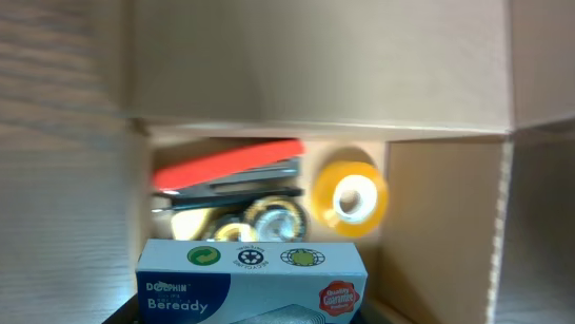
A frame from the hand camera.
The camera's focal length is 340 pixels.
The yellow tape roll at column 347, row 178 measures 56 mm across.
The yellow tape roll at column 347, row 178 has a depth from the camera of 249 mm.
